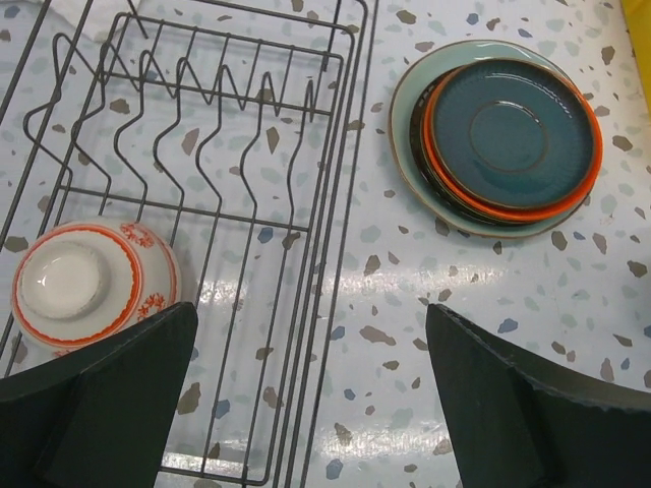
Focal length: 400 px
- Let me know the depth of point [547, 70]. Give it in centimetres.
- ~34.2 centimetres
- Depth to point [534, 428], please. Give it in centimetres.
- ~7.2 centimetres
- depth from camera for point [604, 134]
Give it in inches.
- ~15.5 inches
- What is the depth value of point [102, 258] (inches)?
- ~9.9 inches
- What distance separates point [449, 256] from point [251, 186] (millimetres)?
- ~186 millimetres
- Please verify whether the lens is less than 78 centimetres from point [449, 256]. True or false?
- True
